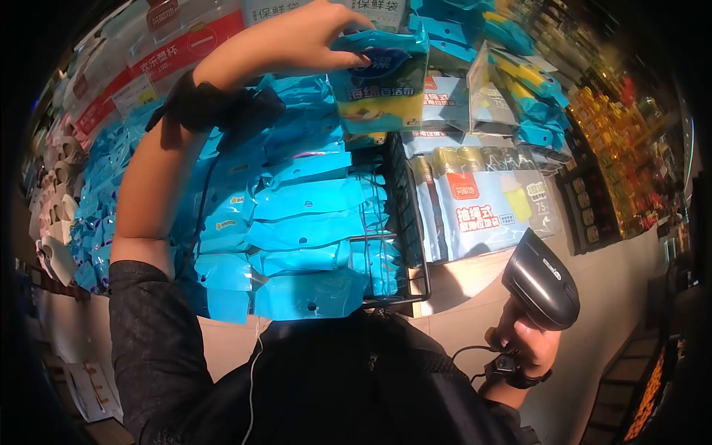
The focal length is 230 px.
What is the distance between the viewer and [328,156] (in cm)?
26.8

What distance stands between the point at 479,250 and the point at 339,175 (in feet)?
0.660

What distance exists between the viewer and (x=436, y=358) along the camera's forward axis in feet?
0.846

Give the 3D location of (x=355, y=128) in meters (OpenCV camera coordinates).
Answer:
(-0.008, -0.138, 0.292)

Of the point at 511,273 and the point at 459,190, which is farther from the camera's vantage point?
the point at 459,190

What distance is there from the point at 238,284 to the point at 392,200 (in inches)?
12.63

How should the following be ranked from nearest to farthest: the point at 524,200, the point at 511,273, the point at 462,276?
the point at 511,273 < the point at 524,200 < the point at 462,276

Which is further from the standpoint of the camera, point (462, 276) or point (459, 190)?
point (462, 276)

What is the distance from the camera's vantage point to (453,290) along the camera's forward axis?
1.295 feet

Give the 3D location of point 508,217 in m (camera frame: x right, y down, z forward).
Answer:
(0.198, -0.015, 0.261)

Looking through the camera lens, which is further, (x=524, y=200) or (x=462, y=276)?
(x=462, y=276)

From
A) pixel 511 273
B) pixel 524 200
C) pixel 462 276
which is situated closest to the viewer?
pixel 511 273

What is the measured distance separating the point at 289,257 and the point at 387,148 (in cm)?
33.2

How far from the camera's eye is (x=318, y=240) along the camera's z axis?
0.241m

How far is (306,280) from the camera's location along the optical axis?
245mm

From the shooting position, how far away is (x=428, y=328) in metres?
1.344

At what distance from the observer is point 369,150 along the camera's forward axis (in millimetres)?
493

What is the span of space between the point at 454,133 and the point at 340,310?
0.315m

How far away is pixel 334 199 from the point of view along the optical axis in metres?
0.266

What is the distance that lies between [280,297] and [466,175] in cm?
27.9

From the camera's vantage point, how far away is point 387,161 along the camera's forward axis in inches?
18.20

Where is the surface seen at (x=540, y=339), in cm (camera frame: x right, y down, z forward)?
(17.3, 10.6, 14.9)

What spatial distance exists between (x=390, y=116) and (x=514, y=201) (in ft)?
0.680
